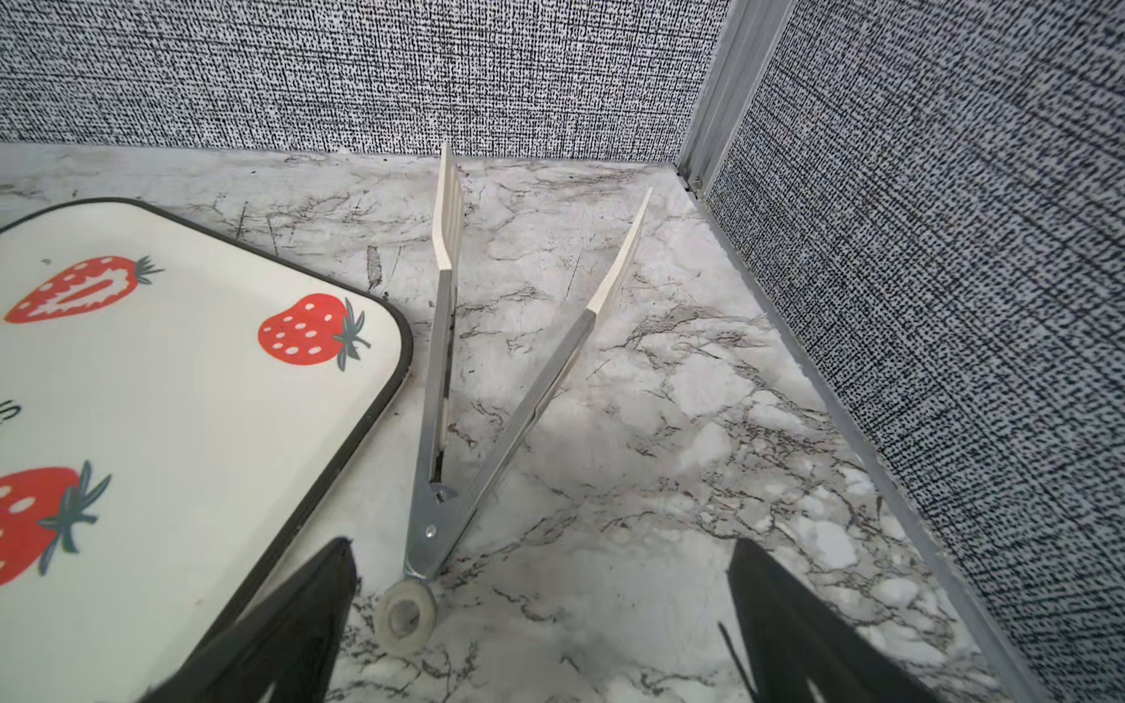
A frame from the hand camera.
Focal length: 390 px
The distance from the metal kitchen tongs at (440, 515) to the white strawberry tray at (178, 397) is 6 inches.
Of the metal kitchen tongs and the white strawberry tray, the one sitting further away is the white strawberry tray.
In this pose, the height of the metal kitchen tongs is 2 inches.
